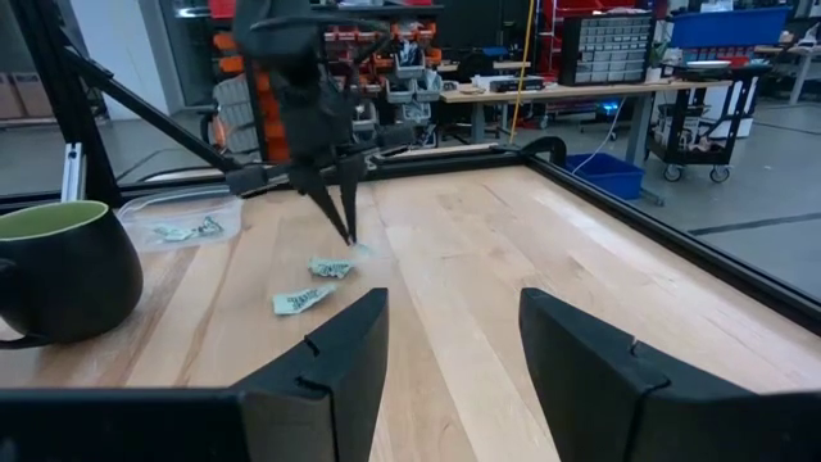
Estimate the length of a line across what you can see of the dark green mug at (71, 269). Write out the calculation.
Physical size ≈ 12.4 cm
Edge pixels: (71, 202), (71, 342)
Apparent size = 342 − 202 = 140 px
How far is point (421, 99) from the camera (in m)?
2.260
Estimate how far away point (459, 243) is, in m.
0.501
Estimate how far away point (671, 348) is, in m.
0.322
